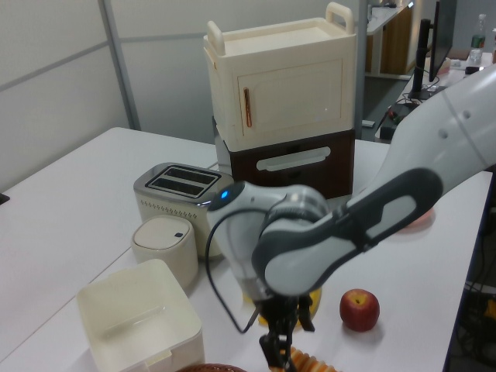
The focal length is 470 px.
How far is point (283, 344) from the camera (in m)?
0.793
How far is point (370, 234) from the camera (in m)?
0.572
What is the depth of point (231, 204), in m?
0.671
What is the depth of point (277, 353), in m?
0.762
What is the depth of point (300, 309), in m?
0.827
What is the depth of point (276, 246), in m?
0.596
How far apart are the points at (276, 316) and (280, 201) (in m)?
0.210
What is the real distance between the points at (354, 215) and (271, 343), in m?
0.304
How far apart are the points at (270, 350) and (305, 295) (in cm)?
13.1
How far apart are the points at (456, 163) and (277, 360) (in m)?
0.436
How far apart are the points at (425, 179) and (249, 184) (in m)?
0.257
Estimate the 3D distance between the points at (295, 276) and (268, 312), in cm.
19.7
